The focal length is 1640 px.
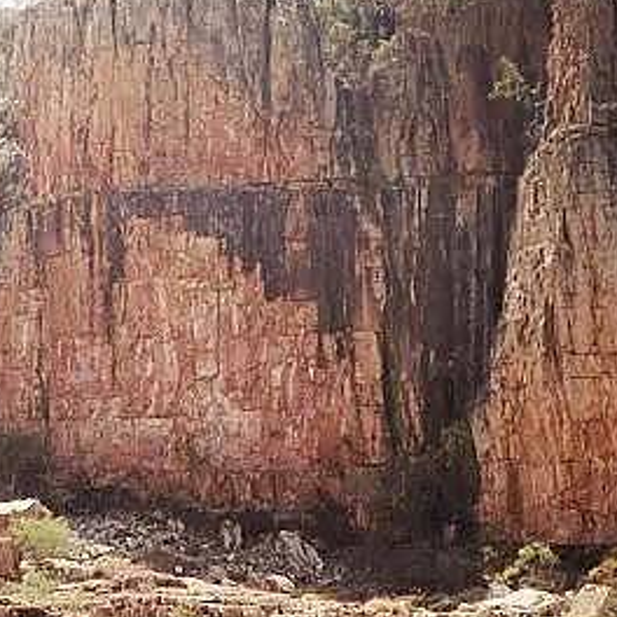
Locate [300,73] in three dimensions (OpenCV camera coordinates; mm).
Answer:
(-392, -9997, 71266)

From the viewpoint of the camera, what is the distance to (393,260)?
68804 mm

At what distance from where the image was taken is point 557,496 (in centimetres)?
6018

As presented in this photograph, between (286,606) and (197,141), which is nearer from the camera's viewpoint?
(286,606)

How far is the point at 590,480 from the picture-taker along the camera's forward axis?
59.9 meters

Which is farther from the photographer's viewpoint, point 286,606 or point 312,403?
point 312,403

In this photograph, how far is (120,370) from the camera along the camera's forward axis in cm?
6923

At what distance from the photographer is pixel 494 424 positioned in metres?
62.3

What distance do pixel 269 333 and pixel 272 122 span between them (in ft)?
30.6

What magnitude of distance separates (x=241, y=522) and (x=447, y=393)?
9831 mm

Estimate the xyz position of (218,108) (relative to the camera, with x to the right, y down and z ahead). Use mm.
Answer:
(-3878, -8546, 71088)

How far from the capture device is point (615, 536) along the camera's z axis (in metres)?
59.0

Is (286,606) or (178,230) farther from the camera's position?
(178,230)

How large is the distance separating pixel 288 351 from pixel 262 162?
28.1ft

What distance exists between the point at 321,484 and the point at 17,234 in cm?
1797

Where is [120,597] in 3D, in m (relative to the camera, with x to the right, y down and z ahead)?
(-5.89, 9.08, 51.04)

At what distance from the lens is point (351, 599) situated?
58.5 meters

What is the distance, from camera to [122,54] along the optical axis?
7225cm

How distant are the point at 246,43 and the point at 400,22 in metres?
6.80

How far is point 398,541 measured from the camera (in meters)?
64.2

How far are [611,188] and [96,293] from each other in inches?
875
